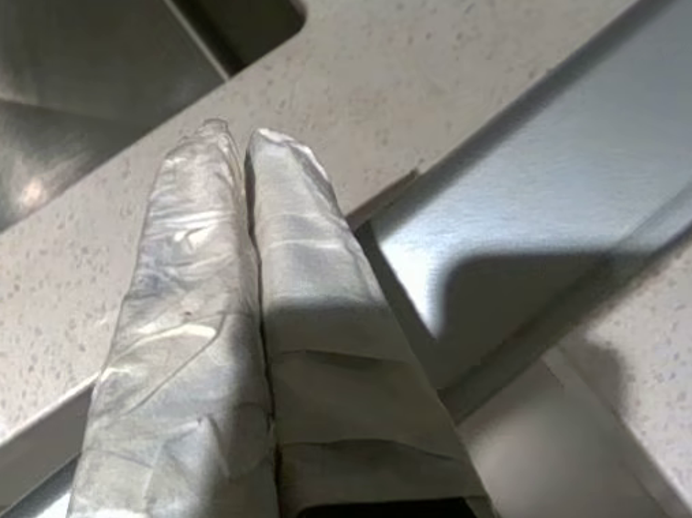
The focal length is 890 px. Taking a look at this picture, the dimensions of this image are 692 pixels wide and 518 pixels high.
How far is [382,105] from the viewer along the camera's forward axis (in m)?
0.481

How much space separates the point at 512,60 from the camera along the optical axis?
1.577 feet

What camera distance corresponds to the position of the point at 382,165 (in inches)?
18.51

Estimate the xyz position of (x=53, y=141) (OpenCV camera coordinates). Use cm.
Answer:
(-24.4, -9.9, 71.5)

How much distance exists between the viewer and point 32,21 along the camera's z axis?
0.745 metres

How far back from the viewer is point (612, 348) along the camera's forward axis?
43.3cm

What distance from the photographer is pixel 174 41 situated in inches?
28.68

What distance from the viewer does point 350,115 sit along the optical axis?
1.574ft

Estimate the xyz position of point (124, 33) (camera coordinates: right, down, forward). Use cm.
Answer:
(-18.8, -19.3, 73.3)

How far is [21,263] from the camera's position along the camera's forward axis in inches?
17.73

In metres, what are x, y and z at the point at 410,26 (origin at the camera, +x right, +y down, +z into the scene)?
(0.033, -0.126, 0.492)

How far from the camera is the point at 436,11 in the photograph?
0.494 m
